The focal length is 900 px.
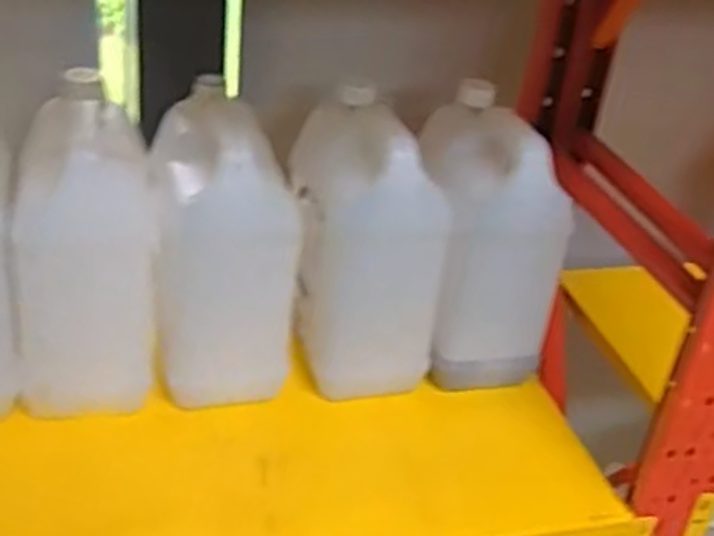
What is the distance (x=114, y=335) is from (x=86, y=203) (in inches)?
6.01

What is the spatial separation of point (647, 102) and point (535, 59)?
0.431m

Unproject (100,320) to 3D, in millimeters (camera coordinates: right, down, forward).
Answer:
(-242, 49, 851)

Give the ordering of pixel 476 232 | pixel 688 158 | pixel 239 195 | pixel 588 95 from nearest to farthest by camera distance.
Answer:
pixel 239 195
pixel 476 232
pixel 588 95
pixel 688 158

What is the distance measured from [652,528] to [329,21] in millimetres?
663

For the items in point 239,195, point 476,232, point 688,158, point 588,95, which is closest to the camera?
point 239,195

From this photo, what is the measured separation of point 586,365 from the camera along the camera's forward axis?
1573mm

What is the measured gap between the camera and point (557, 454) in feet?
3.127

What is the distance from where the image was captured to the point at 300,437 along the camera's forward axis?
903mm

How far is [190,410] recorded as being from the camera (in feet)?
2.984

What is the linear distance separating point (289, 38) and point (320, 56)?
45 mm

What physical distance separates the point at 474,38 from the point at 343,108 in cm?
24.4

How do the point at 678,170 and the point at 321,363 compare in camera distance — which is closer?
the point at 321,363

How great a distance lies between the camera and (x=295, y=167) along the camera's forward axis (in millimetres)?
965

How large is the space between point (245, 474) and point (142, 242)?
0.782 ft

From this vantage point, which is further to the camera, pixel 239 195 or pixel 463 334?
pixel 463 334

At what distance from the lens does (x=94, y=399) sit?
34.99 inches

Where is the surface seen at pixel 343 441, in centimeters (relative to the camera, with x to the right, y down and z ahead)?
(-1.3, 17.5, 91.1)

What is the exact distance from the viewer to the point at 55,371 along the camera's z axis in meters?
0.871

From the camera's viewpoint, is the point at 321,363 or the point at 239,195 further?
the point at 321,363

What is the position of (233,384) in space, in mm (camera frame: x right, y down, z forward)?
(-125, 117, 907)

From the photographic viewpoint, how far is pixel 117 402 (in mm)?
896

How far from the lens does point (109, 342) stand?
864mm
